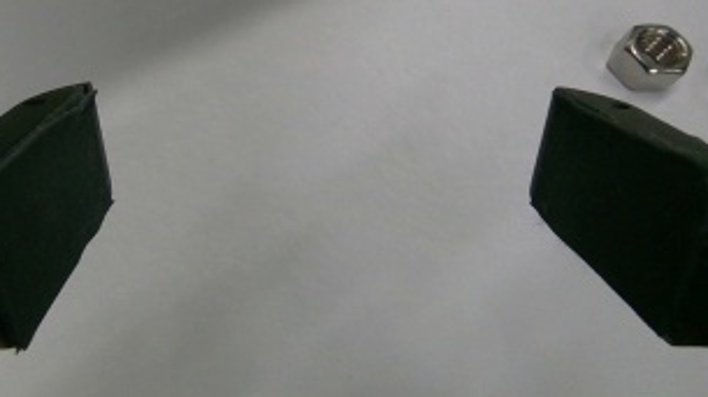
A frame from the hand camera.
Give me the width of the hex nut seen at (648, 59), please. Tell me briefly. 2.4cm, roughly.
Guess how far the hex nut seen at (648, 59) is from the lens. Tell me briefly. 17.2cm from the camera.
